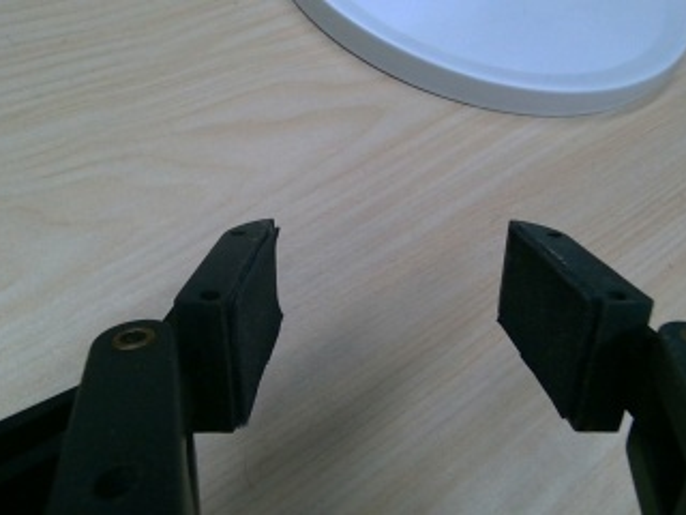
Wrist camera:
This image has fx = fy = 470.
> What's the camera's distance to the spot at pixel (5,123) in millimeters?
149 millimeters.
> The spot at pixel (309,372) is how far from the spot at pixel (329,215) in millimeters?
50 millimeters.
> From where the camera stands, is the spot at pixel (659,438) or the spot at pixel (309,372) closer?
The spot at pixel (659,438).
